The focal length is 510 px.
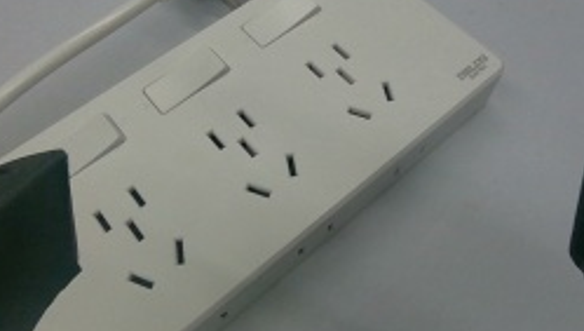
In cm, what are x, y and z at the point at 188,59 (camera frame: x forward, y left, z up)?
(18.2, 3.7, 3.8)

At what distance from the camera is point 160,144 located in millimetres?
169

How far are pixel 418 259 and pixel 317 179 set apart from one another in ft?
0.15

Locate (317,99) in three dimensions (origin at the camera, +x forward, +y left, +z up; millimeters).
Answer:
(177, -9, 23)

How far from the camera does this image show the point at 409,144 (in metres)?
0.17

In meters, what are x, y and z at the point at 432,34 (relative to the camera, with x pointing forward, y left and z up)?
(0.190, -0.053, 0.049)

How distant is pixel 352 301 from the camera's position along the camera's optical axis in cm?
17.2

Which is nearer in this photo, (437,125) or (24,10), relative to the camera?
(437,125)

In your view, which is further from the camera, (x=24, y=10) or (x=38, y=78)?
(x=24, y=10)

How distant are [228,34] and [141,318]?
10.4 centimetres

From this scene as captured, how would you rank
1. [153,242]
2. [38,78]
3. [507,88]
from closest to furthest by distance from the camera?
[153,242]
[38,78]
[507,88]

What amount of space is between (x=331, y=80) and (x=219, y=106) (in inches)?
1.61

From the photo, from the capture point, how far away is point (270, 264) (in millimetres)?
154

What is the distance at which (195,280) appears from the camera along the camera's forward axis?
0.15 m

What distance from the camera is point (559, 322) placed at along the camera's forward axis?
0.557ft

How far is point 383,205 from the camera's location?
187mm

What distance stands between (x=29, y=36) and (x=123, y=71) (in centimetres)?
5.0

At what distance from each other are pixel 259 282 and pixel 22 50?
0.15 m

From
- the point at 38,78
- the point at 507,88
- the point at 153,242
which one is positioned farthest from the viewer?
the point at 507,88

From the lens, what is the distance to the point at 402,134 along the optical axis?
0.562 ft

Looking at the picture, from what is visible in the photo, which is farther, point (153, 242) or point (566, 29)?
point (566, 29)

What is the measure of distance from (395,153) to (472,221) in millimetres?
42

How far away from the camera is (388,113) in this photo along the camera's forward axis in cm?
17.5
